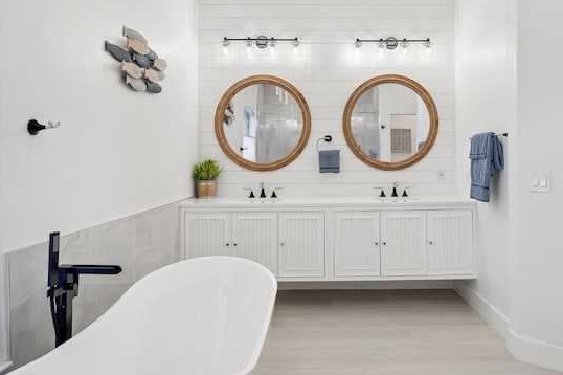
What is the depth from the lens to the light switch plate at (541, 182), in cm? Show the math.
Opposite edges: (530, 181), (550, 181)
Physical size across the view ≈ 13.6 cm
Size in pixels = 550 - 530 = 20 px
Focal length ≈ 380 px
Depth = focal length × physical size / size in pixels = 380 × 13.6 / 20 = 258.4 cm
